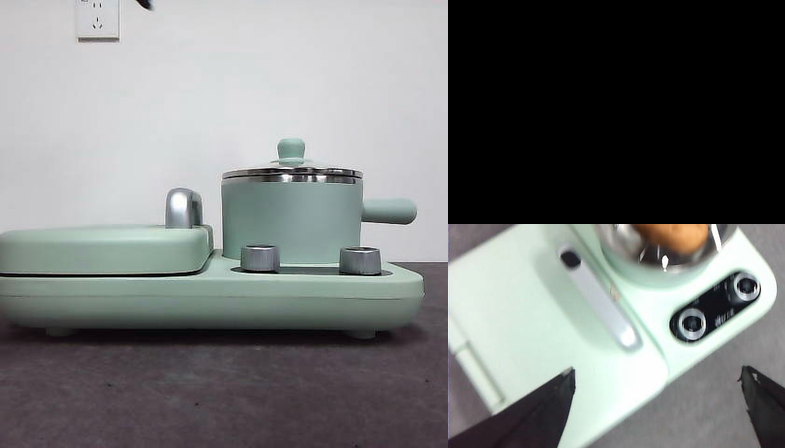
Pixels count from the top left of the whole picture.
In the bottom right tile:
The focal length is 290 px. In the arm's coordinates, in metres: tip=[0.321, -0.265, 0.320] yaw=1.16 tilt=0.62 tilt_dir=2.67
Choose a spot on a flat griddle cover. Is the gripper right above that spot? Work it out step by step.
Flat griddle cover: at (506, 319)
Going straight down, the gripper lands at: (652, 381)
Error right in the picture ≈ -0.160 m
Error up in the picture ≈ 0.068 m
Picture right, in the arm's axes = (cos(yaw), sin(yaw)) = (cos(1.16), sin(1.16)) = (0.399, 0.917)
Picture up, in the arm's axes = (-sin(yaw), cos(yaw)) = (-0.917, 0.399)
Move = error right * picture right + error up * picture up = -0.160 * (0.399, 0.917) + 0.068 * (-0.917, 0.399) = (-0.126, -0.120) m
New position = tip + move = (0.321, -0.265) + (-0.126, -0.120) = (0.195, -0.385) m
Distance to move = sqrt((-0.126)^2 + (-0.120)^2) = 0.174 m
Lined up (within 0.02 m)? 0.174 >= 0.02, so no
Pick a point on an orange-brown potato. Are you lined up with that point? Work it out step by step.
Orange-brown potato: at (673, 228)
Going straight down, the gripper lands at: (652, 381)
Error right in the picture ≈ 0.021 m
Error up in the picture ≈ 0.152 m
Picture right, in the arm's axes = (cos(yaw), sin(yaw)) = (cos(1.16), sin(1.16)) = (0.399, 0.917)
Picture up, in the arm's axes = (-sin(yaw), cos(yaw)) = (-0.917, 0.399)
Move = error right * picture right + error up * picture up = 0.021 * (0.399, 0.917) + 0.152 * (-0.917, 0.399) = (-0.131, 0.080) m
New position = tip + move = (0.321, -0.265) + (-0.131, 0.080) = (0.190, -0.185) m
Distance to move = sqrt((-0.131)^2 + 0.080^2) = 0.153 m
Lined up (within 0.02 m)? 0.153 >= 0.02, so no
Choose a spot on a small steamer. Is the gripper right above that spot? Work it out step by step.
Small steamer: at (642, 268)
Going straight down, the gripper lands at: (652, 381)
Error right in the picture ≈ -0.011 m
Error up in the picture ≈ 0.109 m
Picture right, in the arm's axes = (cos(yaw), sin(yaw)) = (cos(1.16), sin(1.16)) = (0.399, 0.917)
Picture up, in the arm's axes = (-sin(yaw), cos(yaw)) = (-0.917, 0.399)
Move = error right * picture right + error up * picture up = -0.011 * (0.399, 0.917) + 0.109 * (-0.917, 0.399) = (-0.104, 0.033) m
New position = tip + move = (0.321, -0.265) + (-0.104, 0.033) = (0.217, -0.232) m
Distance to move = sqrt((-0.104)^2 + 0.033^2) = 0.109 m
Lined up (within 0.02 m)? 0.109 >= 0.02, so no
